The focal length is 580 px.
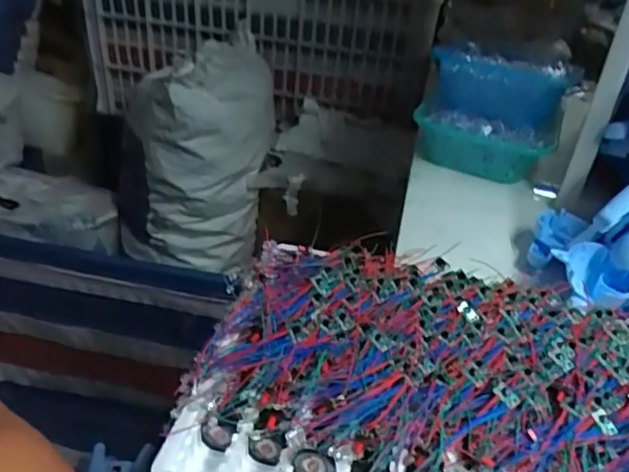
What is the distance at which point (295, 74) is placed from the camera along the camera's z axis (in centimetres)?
127.2

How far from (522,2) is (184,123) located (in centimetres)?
66.0

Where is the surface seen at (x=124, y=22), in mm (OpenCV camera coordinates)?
(-446, -502, 1367)

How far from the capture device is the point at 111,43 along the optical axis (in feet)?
4.629

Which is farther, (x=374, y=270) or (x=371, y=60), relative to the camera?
(x=371, y=60)

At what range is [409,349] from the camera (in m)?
0.408

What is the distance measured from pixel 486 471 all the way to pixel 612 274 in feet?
0.821

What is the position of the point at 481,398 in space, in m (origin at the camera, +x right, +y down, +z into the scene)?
(0.110, 0.107, 0.382)

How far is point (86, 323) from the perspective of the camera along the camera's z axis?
107.8 cm

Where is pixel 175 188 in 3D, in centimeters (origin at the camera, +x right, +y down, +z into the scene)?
(-25.7, -8.8, 107.4)

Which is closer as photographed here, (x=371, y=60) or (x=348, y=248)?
(x=348, y=248)

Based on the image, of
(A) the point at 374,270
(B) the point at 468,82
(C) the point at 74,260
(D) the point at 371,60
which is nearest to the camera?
(A) the point at 374,270

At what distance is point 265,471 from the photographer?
379 mm

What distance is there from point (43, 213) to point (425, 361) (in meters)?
0.985

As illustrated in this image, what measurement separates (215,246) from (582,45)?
0.825 m

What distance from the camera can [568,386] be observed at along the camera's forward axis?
0.393m

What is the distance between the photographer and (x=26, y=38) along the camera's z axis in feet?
4.750

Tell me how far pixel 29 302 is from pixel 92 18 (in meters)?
0.700

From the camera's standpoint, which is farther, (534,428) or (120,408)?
(120,408)

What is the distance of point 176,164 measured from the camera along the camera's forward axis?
3.429 feet

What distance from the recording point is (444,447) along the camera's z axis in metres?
0.362

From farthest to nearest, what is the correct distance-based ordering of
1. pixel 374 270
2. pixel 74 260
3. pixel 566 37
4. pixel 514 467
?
pixel 566 37 → pixel 74 260 → pixel 374 270 → pixel 514 467

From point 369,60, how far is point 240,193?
439 millimetres
